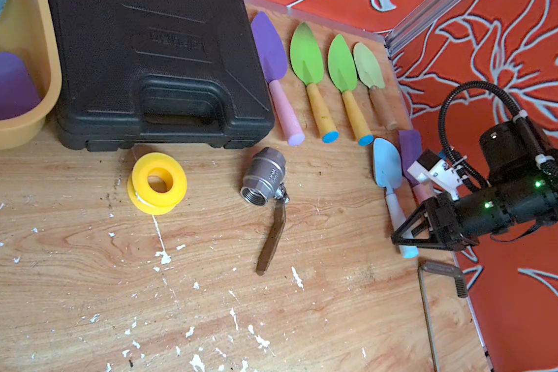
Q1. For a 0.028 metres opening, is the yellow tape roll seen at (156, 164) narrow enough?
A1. no

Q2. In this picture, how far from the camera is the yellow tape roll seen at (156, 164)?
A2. approx. 0.350 metres

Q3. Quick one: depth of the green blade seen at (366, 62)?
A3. approx. 0.650 metres

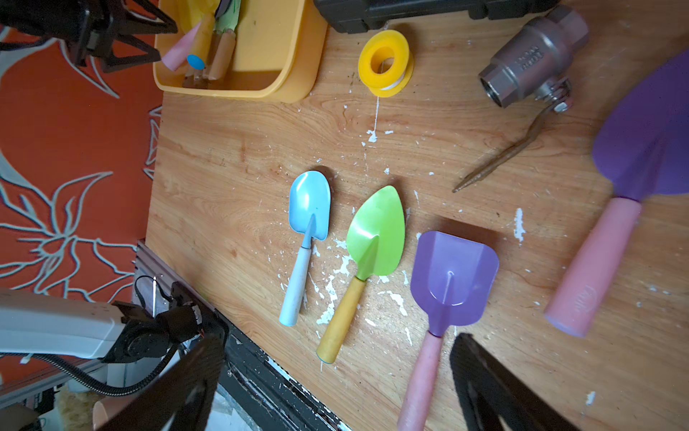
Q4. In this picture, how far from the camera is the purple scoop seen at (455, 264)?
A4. approx. 0.240 metres

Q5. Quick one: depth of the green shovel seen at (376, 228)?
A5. approx. 0.291 metres

